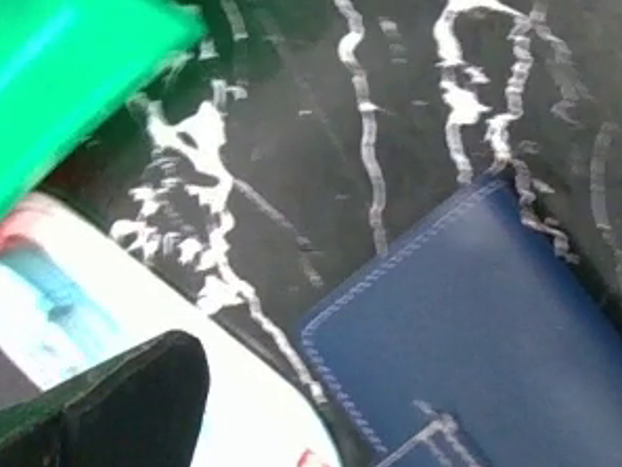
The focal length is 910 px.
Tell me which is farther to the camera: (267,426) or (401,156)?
(267,426)

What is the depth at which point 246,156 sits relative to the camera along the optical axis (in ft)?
0.908

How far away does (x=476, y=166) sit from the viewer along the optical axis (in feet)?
0.766

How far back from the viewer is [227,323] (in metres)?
0.300

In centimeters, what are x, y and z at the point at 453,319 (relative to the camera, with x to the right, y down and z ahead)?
(3.6, 2.1, 22.4)

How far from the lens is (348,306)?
0.240 metres

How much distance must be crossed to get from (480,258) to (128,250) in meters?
0.139

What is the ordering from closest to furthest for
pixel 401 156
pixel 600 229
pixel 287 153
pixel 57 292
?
pixel 600 229
pixel 401 156
pixel 287 153
pixel 57 292

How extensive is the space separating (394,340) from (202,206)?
0.284 ft

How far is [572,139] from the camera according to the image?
0.216 metres

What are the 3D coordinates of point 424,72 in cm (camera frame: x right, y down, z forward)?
(3.0, -4.2, 23.6)

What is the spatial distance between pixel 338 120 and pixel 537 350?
0.085 metres

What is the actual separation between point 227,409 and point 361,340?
8.4 cm

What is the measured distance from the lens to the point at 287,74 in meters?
0.261

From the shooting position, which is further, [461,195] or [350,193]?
[350,193]

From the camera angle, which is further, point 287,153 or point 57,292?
point 57,292

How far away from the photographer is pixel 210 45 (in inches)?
10.76

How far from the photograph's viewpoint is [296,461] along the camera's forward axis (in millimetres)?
296

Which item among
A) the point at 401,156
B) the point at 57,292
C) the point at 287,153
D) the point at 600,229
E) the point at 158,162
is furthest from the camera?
the point at 57,292

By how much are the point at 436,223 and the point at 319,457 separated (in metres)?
0.103

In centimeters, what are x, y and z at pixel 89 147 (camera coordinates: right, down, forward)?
(-6.9, -2.8, 31.4)

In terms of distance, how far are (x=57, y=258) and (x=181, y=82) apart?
0.087 meters

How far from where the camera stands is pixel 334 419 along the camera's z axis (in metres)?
0.285
